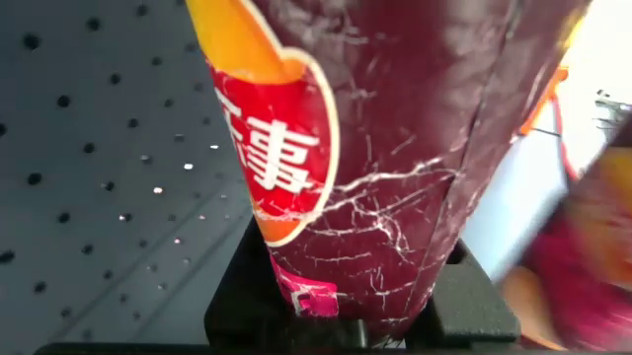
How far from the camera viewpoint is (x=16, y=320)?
0.143 metres

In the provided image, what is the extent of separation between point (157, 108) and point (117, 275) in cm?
9.9

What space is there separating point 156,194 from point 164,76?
69 mm

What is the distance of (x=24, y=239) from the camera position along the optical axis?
13.5 cm

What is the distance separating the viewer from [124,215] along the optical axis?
0.180 meters

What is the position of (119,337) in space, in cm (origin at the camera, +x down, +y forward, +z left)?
(10.0, 20.7, 12.6)

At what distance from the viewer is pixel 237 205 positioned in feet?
0.938

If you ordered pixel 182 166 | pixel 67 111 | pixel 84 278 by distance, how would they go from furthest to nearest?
1. pixel 182 166
2. pixel 84 278
3. pixel 67 111

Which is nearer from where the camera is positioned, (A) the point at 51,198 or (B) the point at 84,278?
(A) the point at 51,198

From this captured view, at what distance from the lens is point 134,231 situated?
0.188 m

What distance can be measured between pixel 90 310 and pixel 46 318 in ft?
0.075

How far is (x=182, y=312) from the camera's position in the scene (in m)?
0.235

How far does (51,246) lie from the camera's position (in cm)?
14.6

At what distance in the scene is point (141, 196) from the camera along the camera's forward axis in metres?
0.183

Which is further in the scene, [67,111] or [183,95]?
[183,95]

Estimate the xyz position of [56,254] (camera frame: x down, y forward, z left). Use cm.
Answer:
(3.4, 15.0, 12.1)

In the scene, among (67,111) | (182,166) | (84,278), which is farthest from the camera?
(182,166)

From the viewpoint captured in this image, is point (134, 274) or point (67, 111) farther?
point (134, 274)

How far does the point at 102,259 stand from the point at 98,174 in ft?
0.166

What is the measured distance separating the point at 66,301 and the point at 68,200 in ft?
0.184

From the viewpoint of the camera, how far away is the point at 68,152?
0.139 m

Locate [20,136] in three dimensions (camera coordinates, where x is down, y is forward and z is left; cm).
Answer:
(-1.7, 12.1, 11.1)
